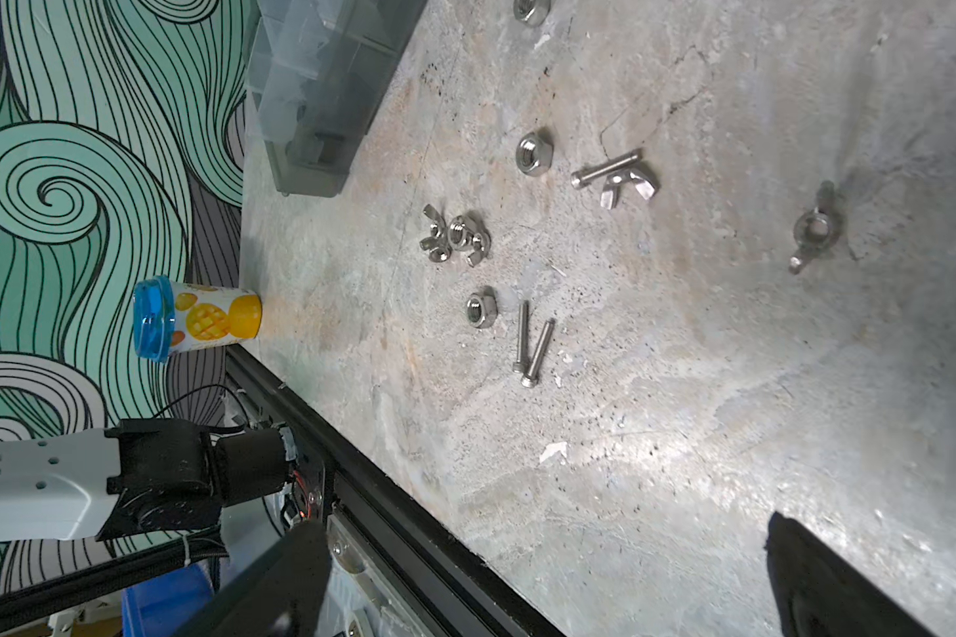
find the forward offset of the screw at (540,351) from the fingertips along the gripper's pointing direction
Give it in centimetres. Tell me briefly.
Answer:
About 13.4 centimeters along the axis.
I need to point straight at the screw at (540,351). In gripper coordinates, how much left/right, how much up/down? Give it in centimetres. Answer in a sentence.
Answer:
The gripper should go 0.2 centimeters right and 4.1 centimeters down.
